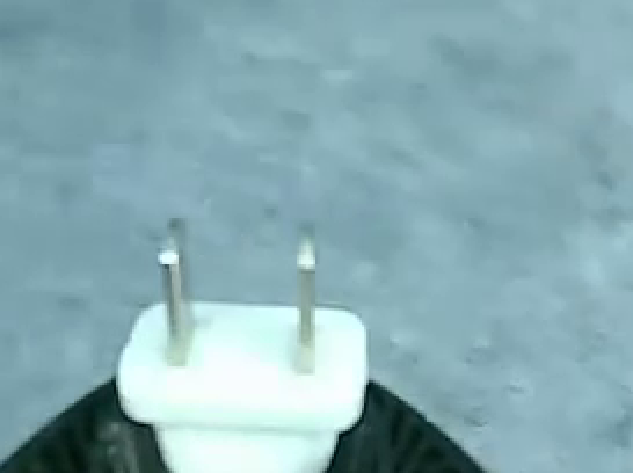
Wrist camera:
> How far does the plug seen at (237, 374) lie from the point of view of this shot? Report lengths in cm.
Close to 10.8 centimeters.
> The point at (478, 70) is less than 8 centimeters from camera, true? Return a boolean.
false
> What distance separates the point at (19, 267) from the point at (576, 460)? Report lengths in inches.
The distance is about 4.1 inches.
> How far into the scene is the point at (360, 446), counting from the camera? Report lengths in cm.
Around 11.3 centimeters.
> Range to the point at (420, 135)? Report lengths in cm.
16.5 centimeters, roughly.
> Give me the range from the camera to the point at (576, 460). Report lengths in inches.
Close to 7.6 inches.
